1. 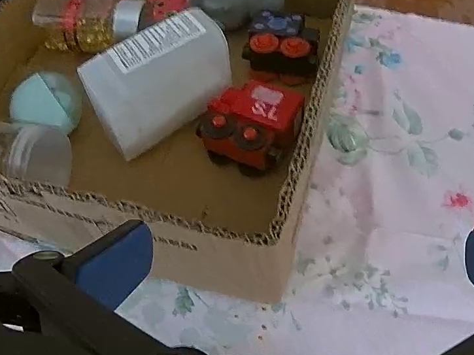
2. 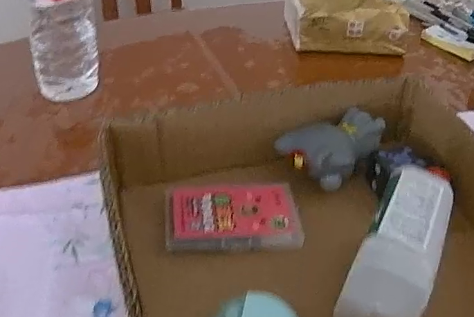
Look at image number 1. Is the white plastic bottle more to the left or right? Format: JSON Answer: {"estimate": "left"}
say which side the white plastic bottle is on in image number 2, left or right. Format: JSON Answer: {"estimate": "right"}
